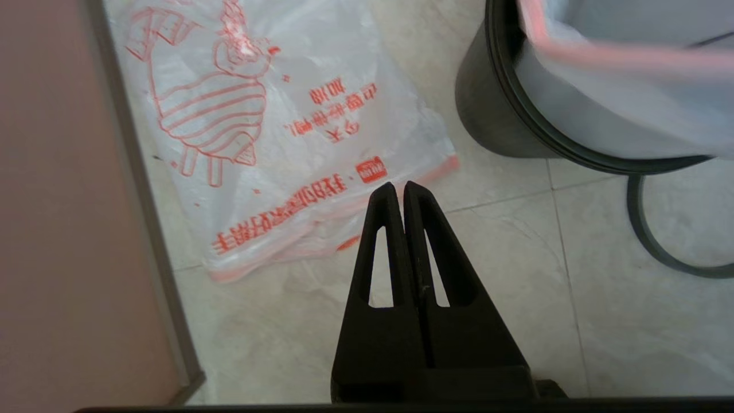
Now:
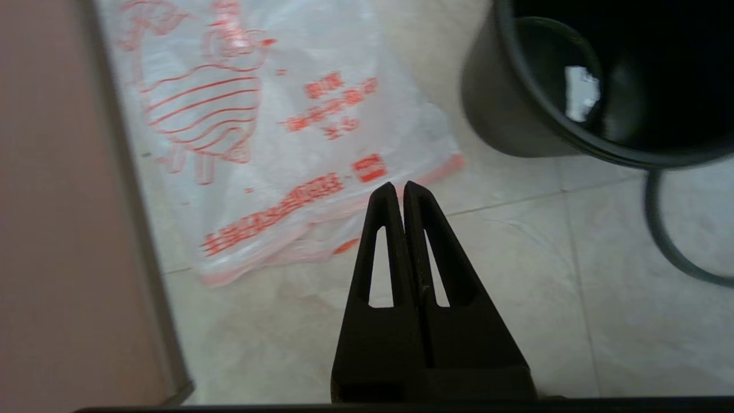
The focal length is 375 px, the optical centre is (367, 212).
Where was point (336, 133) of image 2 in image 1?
[338, 136]
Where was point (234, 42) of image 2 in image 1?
[241, 51]
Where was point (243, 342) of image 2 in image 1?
[252, 334]
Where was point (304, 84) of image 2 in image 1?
[307, 90]
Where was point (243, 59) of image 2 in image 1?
[249, 67]
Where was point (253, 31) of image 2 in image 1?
[259, 40]
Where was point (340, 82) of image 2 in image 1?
[342, 88]
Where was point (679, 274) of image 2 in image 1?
[659, 266]
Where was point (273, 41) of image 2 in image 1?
[278, 49]
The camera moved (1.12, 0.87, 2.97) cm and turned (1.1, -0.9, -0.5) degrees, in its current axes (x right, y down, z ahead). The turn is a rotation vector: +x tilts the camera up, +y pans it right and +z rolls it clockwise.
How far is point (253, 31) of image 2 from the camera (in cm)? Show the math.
Same point in image 1: (259, 40)
Lens distortion: small
Without the rotation = (259, 40) rotated by (-1.1, 0.9, 0.5) degrees = (268, 48)
Parallax in y = 48 - 31 = 17 px
Pixels from centre = 48 - 212 = -164 px
Depth = (focal length × move down - pixels from centre × move ahead) / parallax = (375 × 0.87 - (-164) × 2.97) / 17 = (326.25 - (-487.08)) / 17 = 813.33 / 17 = 47.8 cm
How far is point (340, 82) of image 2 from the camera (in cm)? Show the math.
Same point in image 1: (342, 88)
Lens distortion: small
Without the rotation = (342, 88) rotated by (-1.1, 0.9, 0.5) degrees = (349, 96)
Parallax in y = 96 - 82 = 14 px
Pixels from centre = 96 - 212 = -116 px
Depth = (focal length × move down - pixels from centre × move ahead) / parallax = (375 × 0.87 - (-116) × 2.97) / 14 = (326.25 - (-344.52)) / 14 = 670.77 / 14 = 47.9 cm
